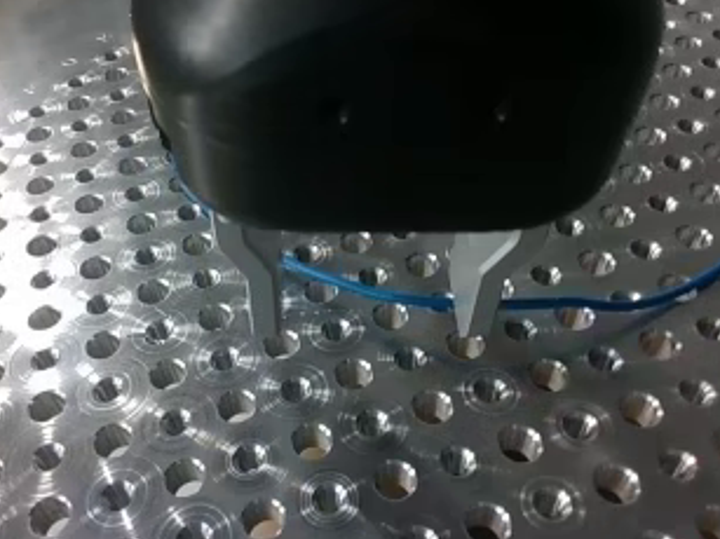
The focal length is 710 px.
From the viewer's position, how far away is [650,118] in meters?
0.233

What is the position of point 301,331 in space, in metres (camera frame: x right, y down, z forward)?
(-0.015, 0.016, 0.177)

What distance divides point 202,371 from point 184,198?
0.065m

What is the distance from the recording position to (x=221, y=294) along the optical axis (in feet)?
0.613

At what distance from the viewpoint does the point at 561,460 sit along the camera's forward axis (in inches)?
5.99

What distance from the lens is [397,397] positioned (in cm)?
16.3

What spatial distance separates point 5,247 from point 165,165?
5.4 centimetres

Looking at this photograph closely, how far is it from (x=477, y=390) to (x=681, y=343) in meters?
0.050

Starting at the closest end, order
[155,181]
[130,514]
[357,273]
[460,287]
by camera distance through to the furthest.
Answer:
[130,514] < [460,287] < [357,273] < [155,181]

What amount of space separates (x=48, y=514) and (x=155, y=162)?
117 mm

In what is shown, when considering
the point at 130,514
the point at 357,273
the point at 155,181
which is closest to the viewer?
the point at 130,514

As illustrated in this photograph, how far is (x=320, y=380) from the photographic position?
0.167 meters

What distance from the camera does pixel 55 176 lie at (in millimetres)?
223

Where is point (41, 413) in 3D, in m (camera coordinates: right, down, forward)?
(-0.075, 0.034, 0.163)

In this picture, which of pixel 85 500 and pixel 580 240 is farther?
pixel 580 240

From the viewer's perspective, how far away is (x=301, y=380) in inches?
6.58

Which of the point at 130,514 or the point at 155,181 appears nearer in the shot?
the point at 130,514

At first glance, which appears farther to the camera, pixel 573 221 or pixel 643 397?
pixel 573 221

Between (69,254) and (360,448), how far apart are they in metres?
0.103

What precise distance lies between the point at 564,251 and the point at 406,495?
8.2 centimetres

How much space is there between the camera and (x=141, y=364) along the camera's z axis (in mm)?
172

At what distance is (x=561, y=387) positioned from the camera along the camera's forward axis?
0.165 m

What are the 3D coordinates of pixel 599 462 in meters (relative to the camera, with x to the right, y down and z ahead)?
(0.050, 0.040, 0.152)
